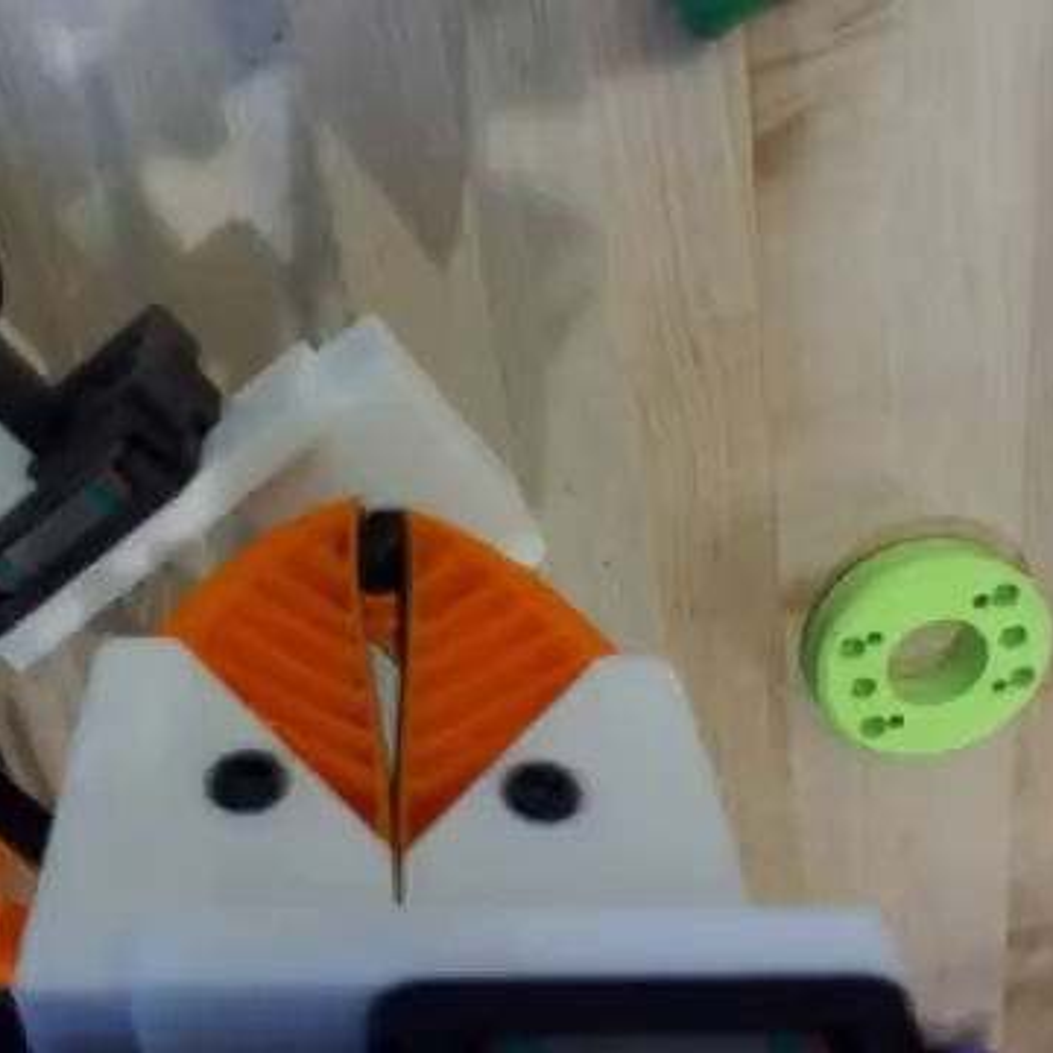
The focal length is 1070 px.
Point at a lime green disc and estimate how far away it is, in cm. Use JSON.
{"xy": [934, 598], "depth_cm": 39.1}
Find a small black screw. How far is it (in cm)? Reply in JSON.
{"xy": [536, 785], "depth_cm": 14.0}
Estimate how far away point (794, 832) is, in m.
0.461
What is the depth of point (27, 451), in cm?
18.0
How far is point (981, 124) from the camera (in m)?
0.343
